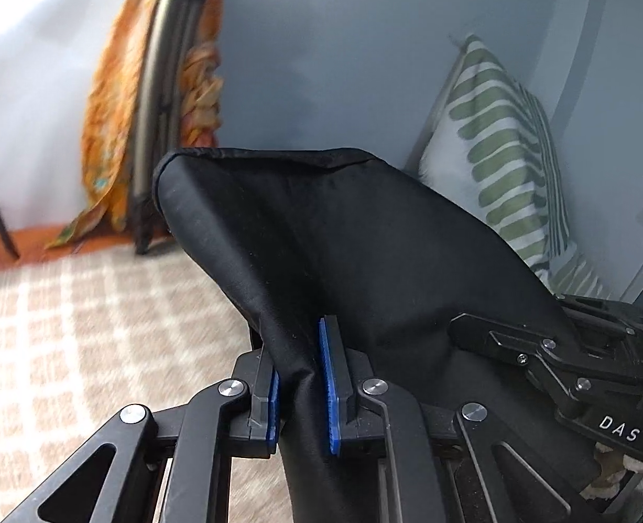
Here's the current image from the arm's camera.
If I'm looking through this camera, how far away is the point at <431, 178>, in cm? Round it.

That's 57 centimetres.

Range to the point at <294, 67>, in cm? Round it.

Roughly 35 centimetres from the viewpoint.

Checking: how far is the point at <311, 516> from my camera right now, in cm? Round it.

Its depth is about 8 centimetres.

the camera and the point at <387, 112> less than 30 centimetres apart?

nope

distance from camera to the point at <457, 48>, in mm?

Maybe 478 millimetres.

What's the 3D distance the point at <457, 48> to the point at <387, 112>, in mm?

Somewhere around 217 millimetres.

